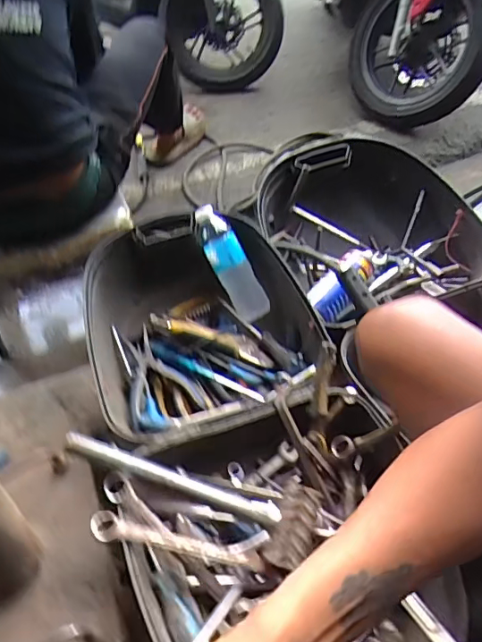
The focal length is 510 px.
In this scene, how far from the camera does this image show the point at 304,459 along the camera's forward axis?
28.72 inches

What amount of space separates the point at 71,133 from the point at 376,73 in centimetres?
190.8

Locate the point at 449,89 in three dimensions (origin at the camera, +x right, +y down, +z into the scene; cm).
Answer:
(83.7, -92.9, 206.1)

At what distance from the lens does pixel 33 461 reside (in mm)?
736

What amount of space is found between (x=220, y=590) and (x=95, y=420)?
15.12 inches

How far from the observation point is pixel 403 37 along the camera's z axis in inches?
88.47

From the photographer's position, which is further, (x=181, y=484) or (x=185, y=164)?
(x=185, y=164)

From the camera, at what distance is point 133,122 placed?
3.817ft

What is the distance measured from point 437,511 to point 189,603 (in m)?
0.428

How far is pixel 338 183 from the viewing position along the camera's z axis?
1128 mm

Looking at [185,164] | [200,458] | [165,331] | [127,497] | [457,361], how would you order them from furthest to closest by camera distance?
[185,164]
[165,331]
[200,458]
[127,497]
[457,361]

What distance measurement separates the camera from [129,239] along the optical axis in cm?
89.6

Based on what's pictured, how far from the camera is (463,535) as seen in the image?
31.4 cm

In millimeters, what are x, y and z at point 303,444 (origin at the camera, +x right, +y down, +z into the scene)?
(88, 175, 725)

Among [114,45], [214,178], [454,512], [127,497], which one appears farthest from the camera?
[214,178]

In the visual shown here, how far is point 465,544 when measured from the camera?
1.033ft

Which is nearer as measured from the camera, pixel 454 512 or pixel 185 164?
pixel 454 512

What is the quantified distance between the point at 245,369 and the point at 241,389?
0.052 m

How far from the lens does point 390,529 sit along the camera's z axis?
309 millimetres

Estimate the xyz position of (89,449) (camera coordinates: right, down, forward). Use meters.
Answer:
(-0.195, 0.165, 0.661)

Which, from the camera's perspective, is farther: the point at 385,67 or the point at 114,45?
the point at 385,67

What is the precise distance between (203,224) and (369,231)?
392mm

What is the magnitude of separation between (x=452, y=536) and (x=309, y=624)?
0.103m
